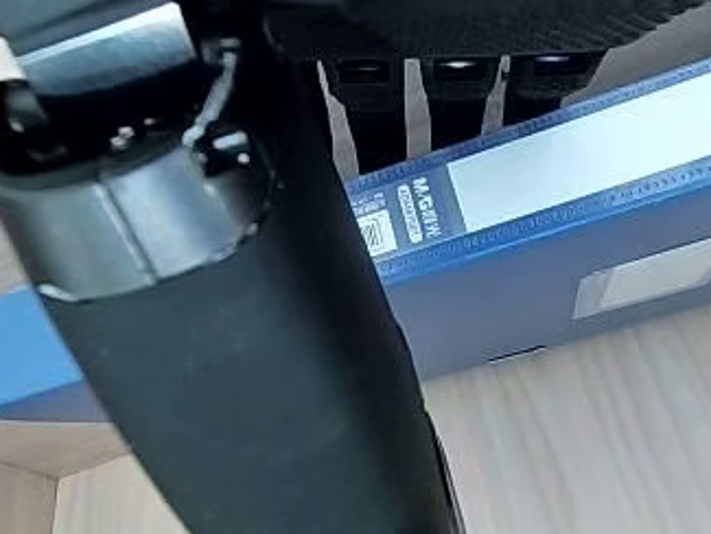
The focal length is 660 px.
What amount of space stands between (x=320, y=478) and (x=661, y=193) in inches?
4.10

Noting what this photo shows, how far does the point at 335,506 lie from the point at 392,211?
91mm

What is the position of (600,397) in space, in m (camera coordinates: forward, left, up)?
(0.298, -0.112, -0.059)

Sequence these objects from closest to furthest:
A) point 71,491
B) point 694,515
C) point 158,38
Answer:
point 158,38
point 694,515
point 71,491

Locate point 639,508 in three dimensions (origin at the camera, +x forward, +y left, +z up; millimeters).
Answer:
(276, -120, -101)

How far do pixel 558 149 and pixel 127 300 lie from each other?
117 mm

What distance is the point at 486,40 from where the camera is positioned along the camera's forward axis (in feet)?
0.225

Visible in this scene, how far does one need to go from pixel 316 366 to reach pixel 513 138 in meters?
0.110

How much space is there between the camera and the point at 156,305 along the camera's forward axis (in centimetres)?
6.6

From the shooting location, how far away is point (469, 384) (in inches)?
12.86

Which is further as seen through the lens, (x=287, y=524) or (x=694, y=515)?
(x=694, y=515)

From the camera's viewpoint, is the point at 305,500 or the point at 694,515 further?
the point at 694,515

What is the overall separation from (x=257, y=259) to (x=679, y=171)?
11.1 cm

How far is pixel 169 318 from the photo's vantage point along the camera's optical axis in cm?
6.7

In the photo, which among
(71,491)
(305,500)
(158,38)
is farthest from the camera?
(71,491)

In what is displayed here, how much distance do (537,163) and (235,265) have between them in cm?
10.9

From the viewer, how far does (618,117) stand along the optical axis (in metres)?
0.150

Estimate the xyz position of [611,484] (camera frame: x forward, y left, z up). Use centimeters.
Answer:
(28.4, -11.1, -9.4)

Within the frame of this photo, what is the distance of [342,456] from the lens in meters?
0.079

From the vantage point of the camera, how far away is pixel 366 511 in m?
0.083

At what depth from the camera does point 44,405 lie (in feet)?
0.603

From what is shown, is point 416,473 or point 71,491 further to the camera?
point 71,491

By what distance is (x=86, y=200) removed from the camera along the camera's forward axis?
0.206 ft
